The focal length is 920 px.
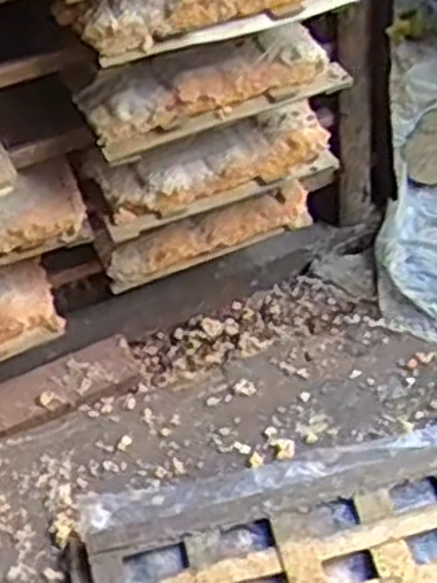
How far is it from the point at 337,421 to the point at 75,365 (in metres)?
0.285

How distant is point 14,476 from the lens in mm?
919

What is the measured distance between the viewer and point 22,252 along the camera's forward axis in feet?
2.786

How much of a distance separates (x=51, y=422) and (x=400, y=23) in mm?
715

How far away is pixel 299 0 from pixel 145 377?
1.418 feet

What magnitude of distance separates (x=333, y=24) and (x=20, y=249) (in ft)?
1.133

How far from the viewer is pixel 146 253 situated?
89.6 centimetres

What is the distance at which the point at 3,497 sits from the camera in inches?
35.71

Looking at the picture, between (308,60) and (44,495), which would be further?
(44,495)

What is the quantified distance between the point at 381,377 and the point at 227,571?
10.73 inches

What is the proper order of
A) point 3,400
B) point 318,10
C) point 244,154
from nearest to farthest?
point 318,10
point 244,154
point 3,400

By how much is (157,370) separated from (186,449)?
12.3 cm

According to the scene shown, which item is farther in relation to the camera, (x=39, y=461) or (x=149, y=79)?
(x=39, y=461)

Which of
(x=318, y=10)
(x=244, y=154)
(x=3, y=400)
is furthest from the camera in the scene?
(x=3, y=400)

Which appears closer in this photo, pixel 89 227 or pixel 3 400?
pixel 89 227

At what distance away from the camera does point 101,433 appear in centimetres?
93.8

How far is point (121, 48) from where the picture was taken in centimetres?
73.8

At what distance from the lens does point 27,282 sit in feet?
2.936

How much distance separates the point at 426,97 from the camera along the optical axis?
1.162 metres

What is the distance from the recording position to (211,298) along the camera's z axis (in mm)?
1049

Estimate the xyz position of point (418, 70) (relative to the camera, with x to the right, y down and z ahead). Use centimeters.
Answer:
(25.7, -28.1, 119.4)

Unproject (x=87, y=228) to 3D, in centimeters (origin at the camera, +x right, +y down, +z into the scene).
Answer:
(-12.0, -5.7, 85.5)

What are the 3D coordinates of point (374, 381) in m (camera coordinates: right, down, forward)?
(0.165, 0.095, 0.957)
